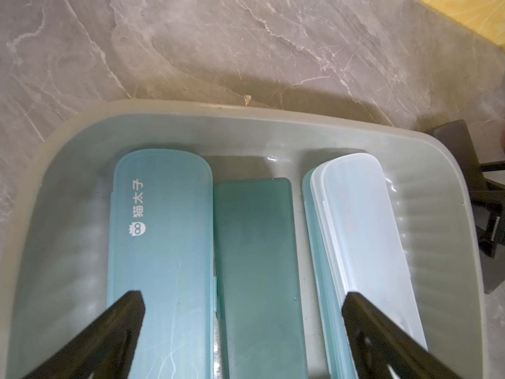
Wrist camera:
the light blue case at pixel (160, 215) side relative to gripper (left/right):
Left.
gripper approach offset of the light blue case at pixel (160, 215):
2.7 inches.
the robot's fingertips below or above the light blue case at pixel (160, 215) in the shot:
Below.
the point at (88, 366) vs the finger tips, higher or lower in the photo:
Lower.
